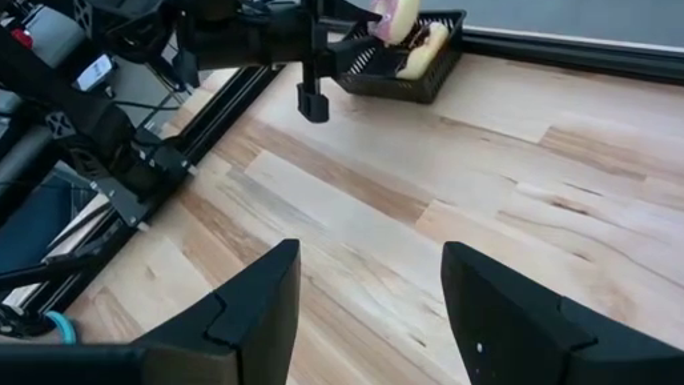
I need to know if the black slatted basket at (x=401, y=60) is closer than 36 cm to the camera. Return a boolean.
False
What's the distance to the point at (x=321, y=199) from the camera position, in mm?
501 mm
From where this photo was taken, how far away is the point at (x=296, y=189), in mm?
528 mm
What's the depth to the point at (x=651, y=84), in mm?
394 mm
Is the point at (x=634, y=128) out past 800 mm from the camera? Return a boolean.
False
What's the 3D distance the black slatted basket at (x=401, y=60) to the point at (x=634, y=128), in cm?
24.2 cm
